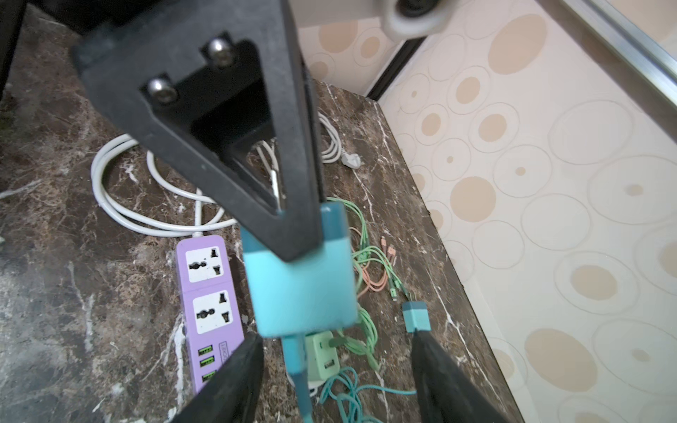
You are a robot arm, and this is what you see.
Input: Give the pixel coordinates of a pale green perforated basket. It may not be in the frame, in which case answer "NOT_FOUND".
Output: NOT_FOUND
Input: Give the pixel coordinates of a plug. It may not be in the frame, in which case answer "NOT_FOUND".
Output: 300,289
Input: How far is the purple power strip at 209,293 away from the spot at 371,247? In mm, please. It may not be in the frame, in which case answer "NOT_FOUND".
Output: approximately 271 mm
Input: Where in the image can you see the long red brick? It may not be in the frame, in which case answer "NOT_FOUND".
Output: NOT_FOUND
